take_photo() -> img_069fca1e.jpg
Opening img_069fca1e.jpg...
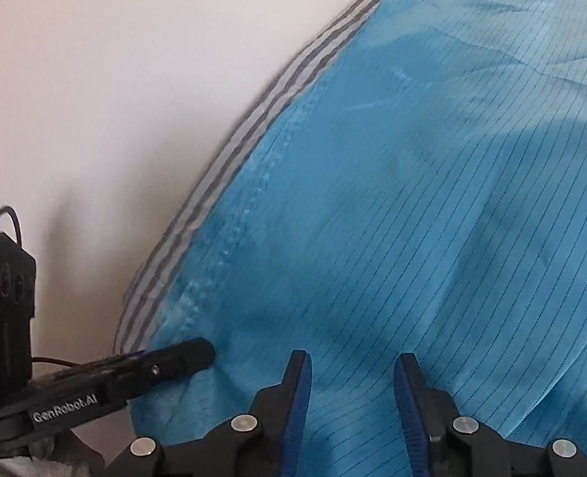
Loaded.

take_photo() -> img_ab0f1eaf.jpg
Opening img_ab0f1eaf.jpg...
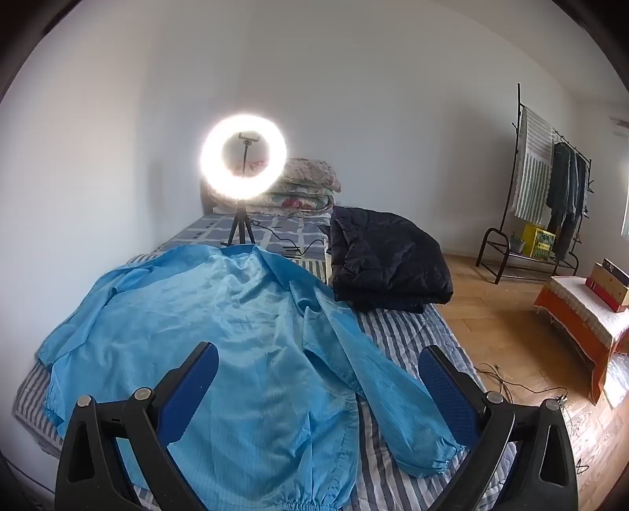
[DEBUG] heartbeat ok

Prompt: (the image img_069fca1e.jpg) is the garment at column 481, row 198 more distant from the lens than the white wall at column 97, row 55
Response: no

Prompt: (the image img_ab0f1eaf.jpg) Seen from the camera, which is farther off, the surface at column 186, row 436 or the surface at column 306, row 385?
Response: My answer is the surface at column 306, row 385.

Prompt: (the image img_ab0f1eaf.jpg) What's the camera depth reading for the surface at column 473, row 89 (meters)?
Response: The surface at column 473, row 89 sits about 1.41 meters away.

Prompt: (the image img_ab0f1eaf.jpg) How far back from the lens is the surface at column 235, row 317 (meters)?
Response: 0.54 meters or so.

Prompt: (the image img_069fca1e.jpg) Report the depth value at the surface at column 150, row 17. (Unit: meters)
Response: 0.31 meters, roughly.

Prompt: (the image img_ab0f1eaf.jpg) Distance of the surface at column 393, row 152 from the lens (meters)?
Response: 1.76 meters or so.

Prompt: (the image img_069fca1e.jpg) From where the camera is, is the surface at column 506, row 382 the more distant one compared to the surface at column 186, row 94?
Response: no

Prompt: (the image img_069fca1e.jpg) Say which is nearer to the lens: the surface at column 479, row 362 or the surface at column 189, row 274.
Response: the surface at column 479, row 362

